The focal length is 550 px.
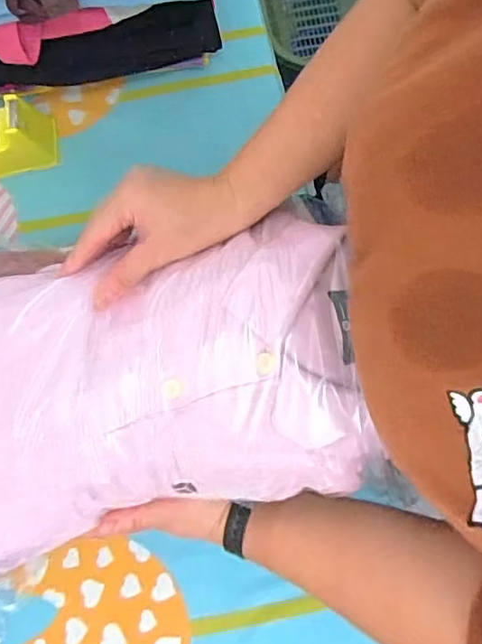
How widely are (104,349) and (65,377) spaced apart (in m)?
0.030

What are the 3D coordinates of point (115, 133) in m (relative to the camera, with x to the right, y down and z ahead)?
(-0.142, -0.215, 0.598)

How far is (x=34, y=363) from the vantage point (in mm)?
392

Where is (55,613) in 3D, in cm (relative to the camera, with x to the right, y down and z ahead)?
(-15.9, 24.1, 57.0)

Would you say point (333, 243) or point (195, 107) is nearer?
point (333, 243)

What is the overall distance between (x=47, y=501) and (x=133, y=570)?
0.183 m

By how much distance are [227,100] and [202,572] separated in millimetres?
473

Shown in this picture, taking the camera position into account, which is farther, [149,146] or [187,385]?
[149,146]

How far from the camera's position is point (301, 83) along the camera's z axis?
0.365 meters

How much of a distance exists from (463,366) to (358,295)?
0.088 metres

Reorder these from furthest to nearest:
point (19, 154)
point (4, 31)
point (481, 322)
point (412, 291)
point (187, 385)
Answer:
point (19, 154) → point (4, 31) → point (187, 385) → point (412, 291) → point (481, 322)

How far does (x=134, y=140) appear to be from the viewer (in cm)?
60.5

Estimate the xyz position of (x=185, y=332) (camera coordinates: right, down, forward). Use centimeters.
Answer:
(-3.6, 0.3, 37.7)

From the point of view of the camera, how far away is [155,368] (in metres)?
0.382

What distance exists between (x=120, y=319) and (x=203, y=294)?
0.058m

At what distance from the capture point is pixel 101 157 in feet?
1.974

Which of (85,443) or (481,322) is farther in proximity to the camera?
(85,443)

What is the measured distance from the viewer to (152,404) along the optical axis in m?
0.384

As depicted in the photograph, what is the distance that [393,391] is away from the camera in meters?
0.279

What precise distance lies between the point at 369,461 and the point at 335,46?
0.280 m

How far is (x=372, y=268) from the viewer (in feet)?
0.978

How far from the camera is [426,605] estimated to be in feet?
1.227

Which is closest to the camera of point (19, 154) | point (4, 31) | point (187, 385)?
point (187, 385)
